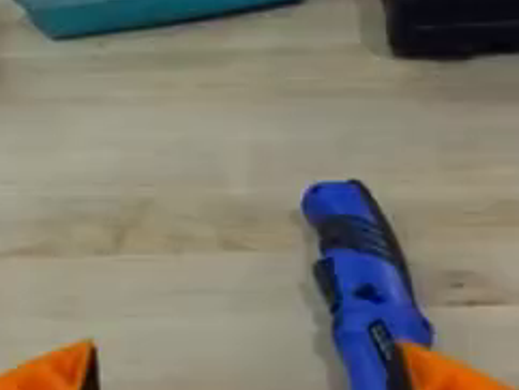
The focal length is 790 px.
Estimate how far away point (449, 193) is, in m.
0.517
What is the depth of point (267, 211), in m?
0.518
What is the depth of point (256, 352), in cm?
47.1
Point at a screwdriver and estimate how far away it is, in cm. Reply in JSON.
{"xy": [363, 316], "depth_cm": 43.2}
